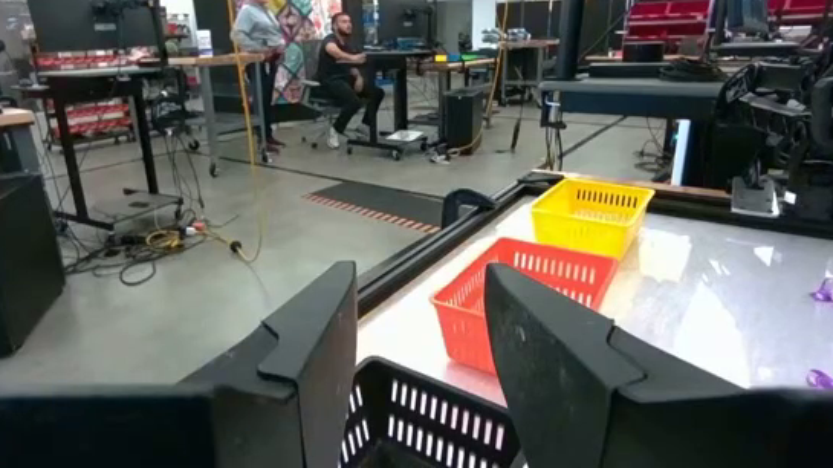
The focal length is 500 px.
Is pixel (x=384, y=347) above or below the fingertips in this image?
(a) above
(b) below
b
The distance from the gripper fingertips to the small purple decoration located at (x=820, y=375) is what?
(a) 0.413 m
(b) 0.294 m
a
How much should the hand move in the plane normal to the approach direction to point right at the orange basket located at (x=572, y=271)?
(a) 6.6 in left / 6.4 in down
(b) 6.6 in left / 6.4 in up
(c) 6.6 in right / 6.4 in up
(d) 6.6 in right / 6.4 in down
d
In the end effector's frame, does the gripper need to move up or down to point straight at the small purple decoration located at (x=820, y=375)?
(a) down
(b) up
a
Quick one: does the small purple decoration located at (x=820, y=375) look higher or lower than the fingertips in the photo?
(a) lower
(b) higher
a
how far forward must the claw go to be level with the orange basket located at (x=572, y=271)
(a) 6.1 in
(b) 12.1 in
b
